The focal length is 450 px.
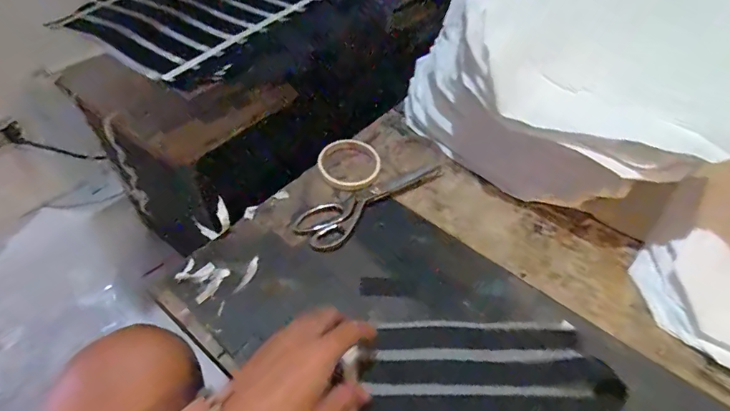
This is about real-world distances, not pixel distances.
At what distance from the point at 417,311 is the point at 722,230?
0.396m

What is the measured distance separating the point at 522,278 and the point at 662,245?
0.582 feet

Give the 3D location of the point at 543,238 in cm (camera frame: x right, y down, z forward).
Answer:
(23.3, 4.4, 58.7)

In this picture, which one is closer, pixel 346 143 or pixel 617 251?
pixel 617 251

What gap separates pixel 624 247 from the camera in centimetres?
58.1

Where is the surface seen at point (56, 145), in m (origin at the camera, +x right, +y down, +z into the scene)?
(-0.710, -0.137, 1.026)

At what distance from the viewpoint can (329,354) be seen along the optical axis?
1.260 feet

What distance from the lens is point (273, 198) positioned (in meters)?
0.610

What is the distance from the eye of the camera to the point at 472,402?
44.4 centimetres

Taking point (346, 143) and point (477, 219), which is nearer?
point (477, 219)

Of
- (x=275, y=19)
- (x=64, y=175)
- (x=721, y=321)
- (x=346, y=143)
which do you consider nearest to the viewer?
(x=721, y=321)

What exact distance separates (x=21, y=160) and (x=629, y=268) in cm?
122.1

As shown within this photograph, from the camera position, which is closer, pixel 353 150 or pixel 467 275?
pixel 467 275

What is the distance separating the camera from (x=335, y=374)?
1.470 ft

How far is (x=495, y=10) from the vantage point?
0.587 metres

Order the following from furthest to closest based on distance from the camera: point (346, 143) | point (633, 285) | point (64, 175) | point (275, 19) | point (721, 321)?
point (64, 175)
point (346, 143)
point (275, 19)
point (633, 285)
point (721, 321)

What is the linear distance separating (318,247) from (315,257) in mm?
15

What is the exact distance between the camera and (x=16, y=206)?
1106mm

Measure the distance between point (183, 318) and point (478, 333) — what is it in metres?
0.323

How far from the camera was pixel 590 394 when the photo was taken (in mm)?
442

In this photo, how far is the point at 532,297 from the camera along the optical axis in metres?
0.530

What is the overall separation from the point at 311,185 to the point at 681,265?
0.464 meters

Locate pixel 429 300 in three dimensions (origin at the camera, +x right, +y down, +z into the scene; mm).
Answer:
(74, 110, 520)
